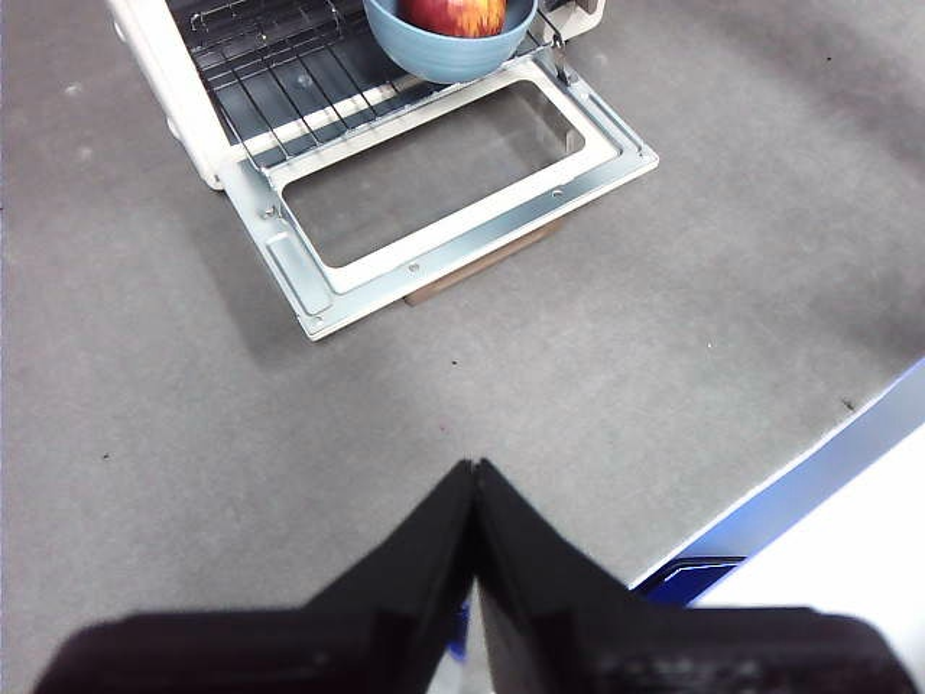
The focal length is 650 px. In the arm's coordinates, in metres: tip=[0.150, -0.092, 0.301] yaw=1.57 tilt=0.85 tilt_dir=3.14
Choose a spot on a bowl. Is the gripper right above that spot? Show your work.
Bowl: at (435, 55)
Spot straight below the gripper: (478, 642)
Error right in the picture ≈ -0.024 m
Error up in the picture ≈ 0.355 m
Picture right, in the arm's axes = (cos(yaw), sin(yaw)) = (cos(1.57), sin(1.57)) = (0.001, 1.000)
Picture up, in the arm's axes = (-sin(yaw), cos(yaw)) = (-1.000, 0.001)
Move = error right × picture right + error up × picture up = -0.024 × (0.001, 1.000) + 0.355 × (-1.000, 0.001) = (-0.355, -0.024) m
Target = tip + move = (0.150, -0.092) + (-0.355, -0.024) = (-0.205, -0.116) m
Distance to move = √((-0.355)² + (-0.024)²) = 0.356 m
Lined up (within 0.02 m)? 0.356 ≥ 0.02, so no
